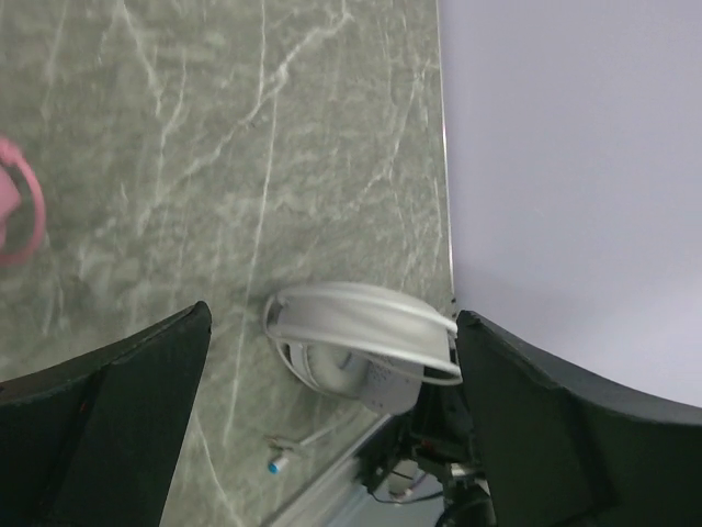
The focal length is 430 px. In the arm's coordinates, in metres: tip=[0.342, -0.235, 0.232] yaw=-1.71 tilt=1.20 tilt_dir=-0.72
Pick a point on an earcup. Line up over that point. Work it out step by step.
Earcup: at (340, 372)
Where the gripper would land: (69, 293)
Gap right in the image ≈ 0.234 m
Gap up in the image ≈ -0.086 m
Image right, in the arm's axes = (cos(yaw), sin(yaw)) = (cos(-1.71), sin(-1.71)) = (-0.139, -0.990)
Image up, in the arm's axes = (-sin(yaw), cos(yaw)) = (0.990, -0.139)
Move = gap right × image right + gap up × image up = 0.234 × (-0.139, -0.990) + (-0.086) × (0.990, -0.139) = (-0.118, -0.220) m
New position = tip + move = (0.342, -0.235) + (-0.118, -0.220) = (0.224, -0.455) m
Distance to move = √((-0.118)² + (-0.220)²) = 0.250 m
Lined up before the move (within 0.02 m)? 0.250 ≥ 0.02, so no
